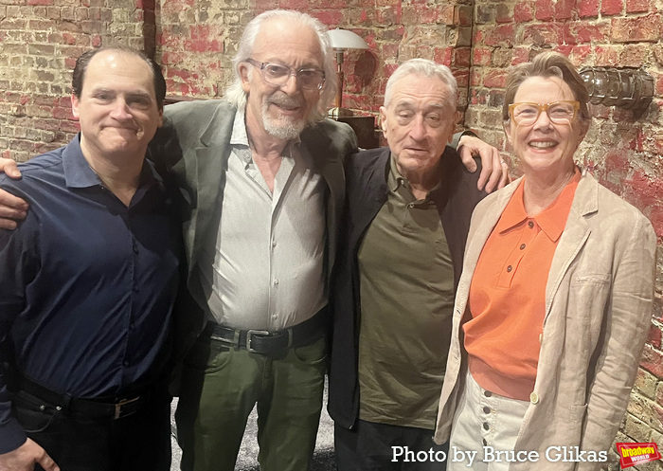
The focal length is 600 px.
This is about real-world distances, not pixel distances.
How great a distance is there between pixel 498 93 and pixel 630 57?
1.00 metres

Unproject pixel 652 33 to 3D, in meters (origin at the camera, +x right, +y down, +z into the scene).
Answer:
(1.17, -0.74, 2.19)

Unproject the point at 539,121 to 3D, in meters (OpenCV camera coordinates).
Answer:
(0.45, -0.25, 1.30)

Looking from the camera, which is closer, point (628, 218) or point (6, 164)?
point (628, 218)

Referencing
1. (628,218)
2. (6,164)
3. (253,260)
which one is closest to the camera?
(628,218)

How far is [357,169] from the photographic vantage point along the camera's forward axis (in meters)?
1.88

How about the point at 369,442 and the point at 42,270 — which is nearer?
the point at 42,270

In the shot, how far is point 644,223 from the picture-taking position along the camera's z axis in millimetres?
1248

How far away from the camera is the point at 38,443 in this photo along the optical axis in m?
1.58

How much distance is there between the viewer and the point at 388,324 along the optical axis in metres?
1.79

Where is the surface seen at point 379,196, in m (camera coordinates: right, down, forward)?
(0.14, -0.12, 1.79)

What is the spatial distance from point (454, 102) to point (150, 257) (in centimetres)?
94

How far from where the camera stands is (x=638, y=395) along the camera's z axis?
7.53 ft

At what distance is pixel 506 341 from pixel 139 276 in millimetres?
952

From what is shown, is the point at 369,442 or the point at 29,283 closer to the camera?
the point at 29,283

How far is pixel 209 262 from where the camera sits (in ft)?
5.98

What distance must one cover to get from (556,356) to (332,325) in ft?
2.56

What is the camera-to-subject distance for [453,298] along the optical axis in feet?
5.62

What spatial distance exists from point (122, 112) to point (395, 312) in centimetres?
93

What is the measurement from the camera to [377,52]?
156 inches

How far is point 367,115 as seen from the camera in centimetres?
407

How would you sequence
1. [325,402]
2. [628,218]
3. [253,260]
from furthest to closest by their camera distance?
[325,402], [253,260], [628,218]

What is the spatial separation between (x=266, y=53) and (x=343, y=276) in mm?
697
